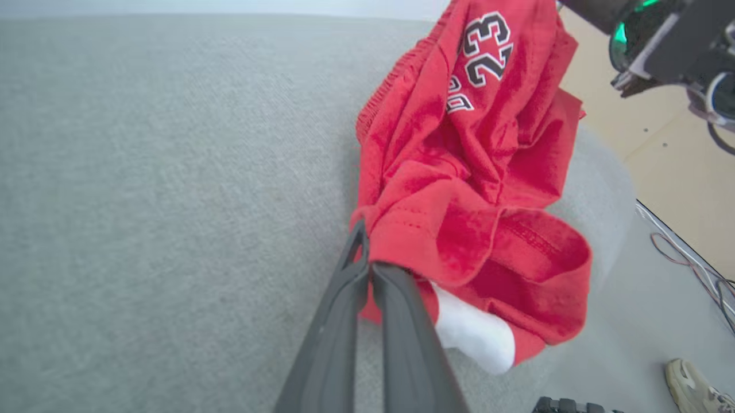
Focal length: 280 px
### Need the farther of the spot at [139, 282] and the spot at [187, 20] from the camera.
Of the pair the spot at [139, 282] and the spot at [187, 20], the one farther out is the spot at [187, 20].

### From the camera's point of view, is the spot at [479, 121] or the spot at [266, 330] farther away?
Given the spot at [266, 330] and the spot at [479, 121], the farther one from the lens is the spot at [479, 121].

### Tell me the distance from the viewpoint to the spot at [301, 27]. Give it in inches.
The spot at [301, 27] appears at a camera distance of 12.8 inches.

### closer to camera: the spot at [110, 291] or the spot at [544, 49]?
Looking at the spot at [110, 291] and the spot at [544, 49], what sits nearer the lens is the spot at [110, 291].

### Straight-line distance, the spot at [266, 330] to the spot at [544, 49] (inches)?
In the real scene, the spot at [266, 330] and the spot at [544, 49] are separated by 8.4 inches, point to point.

